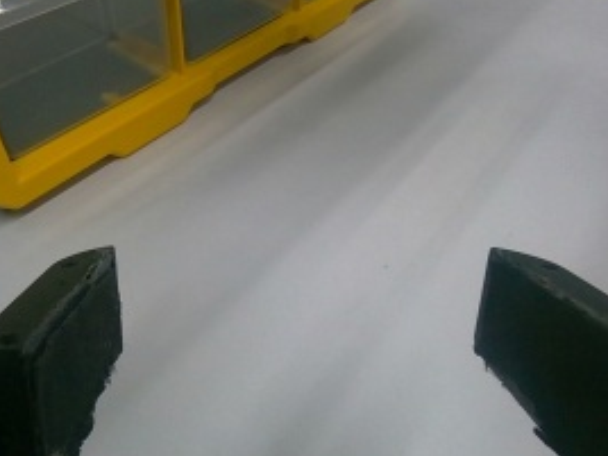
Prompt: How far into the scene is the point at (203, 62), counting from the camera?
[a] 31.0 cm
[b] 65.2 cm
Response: a

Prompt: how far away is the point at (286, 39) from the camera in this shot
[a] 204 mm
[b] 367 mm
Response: b

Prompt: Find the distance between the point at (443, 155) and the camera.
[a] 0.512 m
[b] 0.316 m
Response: b

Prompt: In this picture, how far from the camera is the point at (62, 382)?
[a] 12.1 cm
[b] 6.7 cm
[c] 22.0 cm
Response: b

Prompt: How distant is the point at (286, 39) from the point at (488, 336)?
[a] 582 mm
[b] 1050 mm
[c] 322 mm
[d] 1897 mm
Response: c

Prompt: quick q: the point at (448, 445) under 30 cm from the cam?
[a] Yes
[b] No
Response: a

